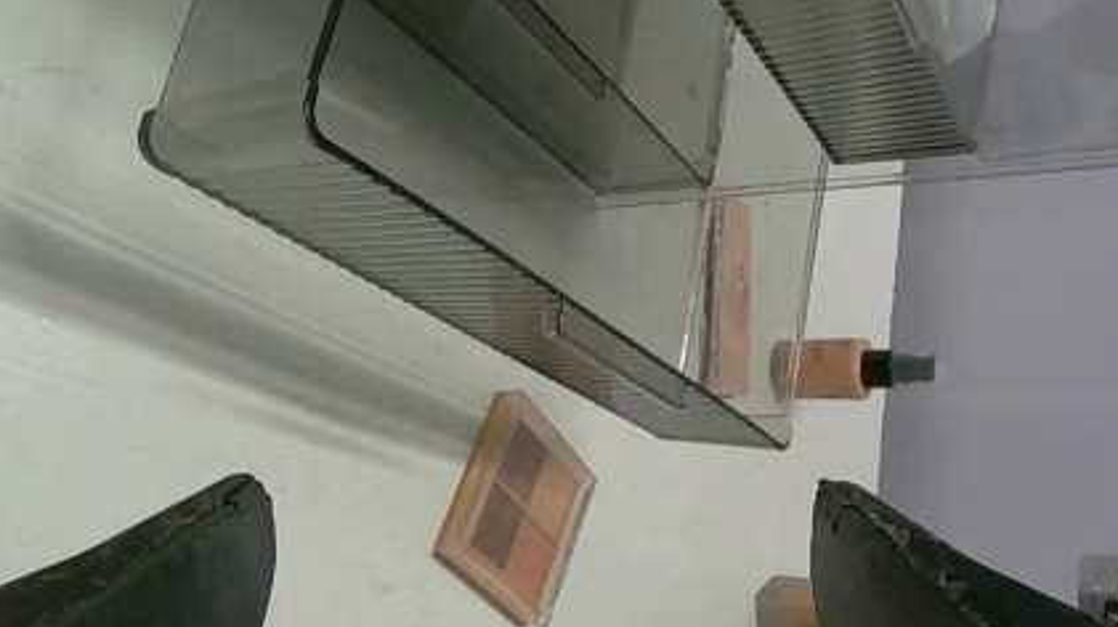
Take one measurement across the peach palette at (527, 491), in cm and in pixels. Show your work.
Physical size ~ 7.0 cm
Edges: (487, 593), (553, 427)
Size in the image = sqrt((553 - 487)**2 + (593 - 427)**2) = 179 px
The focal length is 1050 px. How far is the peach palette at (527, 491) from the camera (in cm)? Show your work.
Depth = focal length * physical size / size in the image = 1050 * 7.0 / 179 = 41.1 cm
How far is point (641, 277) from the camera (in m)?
0.484
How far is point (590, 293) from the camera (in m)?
0.447
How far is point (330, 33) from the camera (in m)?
0.182
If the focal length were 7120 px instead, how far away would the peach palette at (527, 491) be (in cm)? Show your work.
Depth = focal length * physical size / size in the image = 7120 * 7.0 / 179 = 278.4 cm
